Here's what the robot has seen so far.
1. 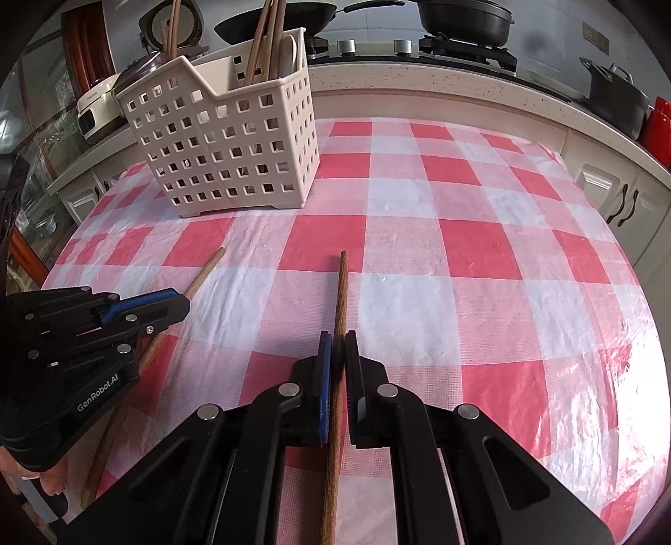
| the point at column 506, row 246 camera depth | 16 cm |
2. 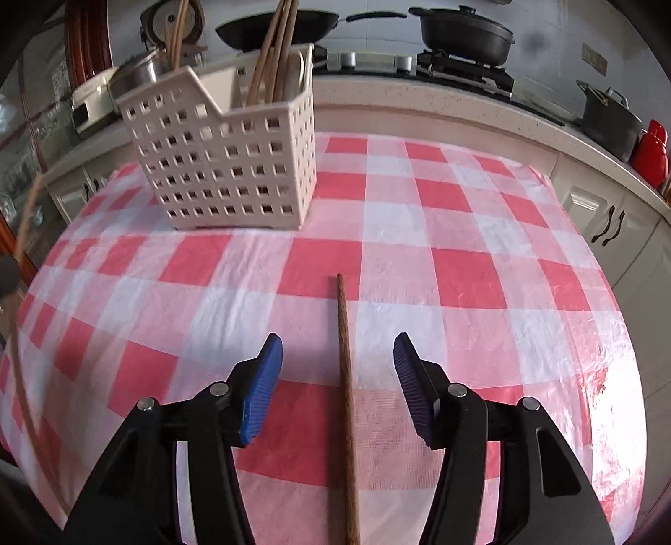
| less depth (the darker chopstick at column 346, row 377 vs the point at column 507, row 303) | The darker chopstick at column 346, row 377 |
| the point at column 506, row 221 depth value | 23 cm |
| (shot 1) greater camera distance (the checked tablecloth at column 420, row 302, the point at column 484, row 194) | The point at column 484, row 194 |
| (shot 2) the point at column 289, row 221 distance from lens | 21 cm |
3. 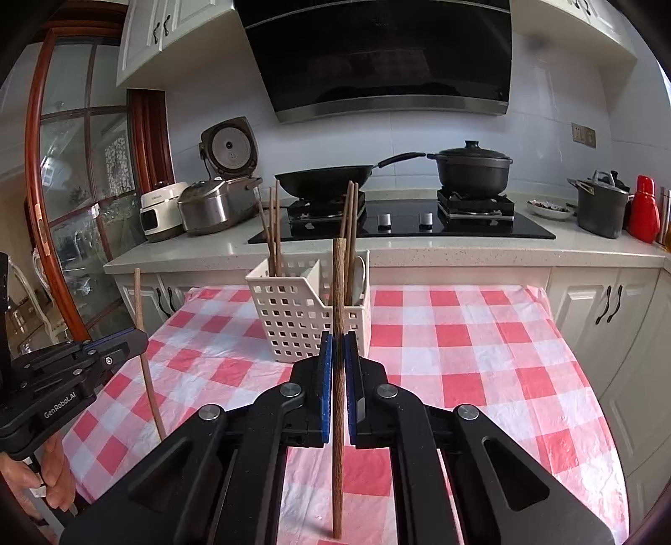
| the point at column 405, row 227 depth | 61 cm |
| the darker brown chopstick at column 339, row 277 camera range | 16 cm |
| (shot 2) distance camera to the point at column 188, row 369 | 14 cm |
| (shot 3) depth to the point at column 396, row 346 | 38 cm |
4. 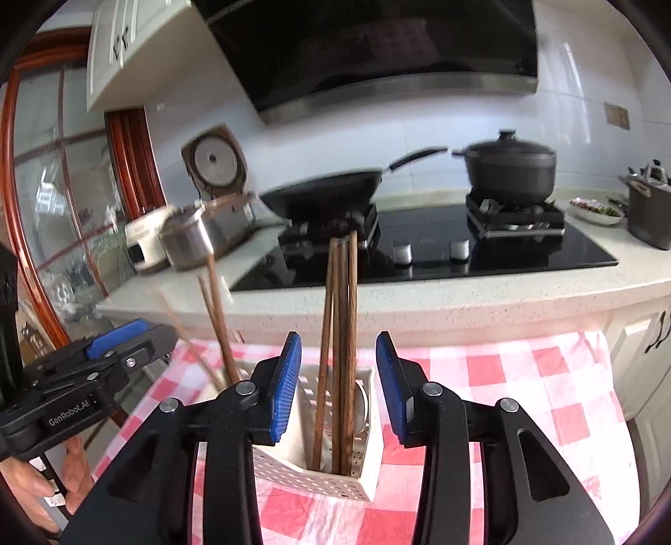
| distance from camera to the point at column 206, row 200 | 99 cm |
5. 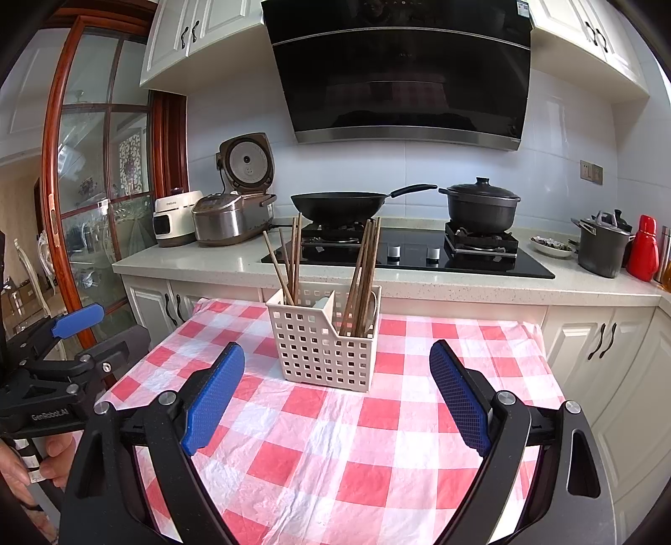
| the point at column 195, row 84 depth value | 93 cm |
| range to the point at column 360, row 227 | 77 cm |
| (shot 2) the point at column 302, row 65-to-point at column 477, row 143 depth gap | 19 cm |
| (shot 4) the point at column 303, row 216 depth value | 57 cm |
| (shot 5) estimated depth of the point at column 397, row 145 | 94 cm |
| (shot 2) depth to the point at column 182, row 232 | 22 cm |
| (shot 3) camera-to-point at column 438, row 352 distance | 35 cm |
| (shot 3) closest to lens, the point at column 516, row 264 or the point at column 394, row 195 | The point at column 516, row 264 |
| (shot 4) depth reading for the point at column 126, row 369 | 10 cm |
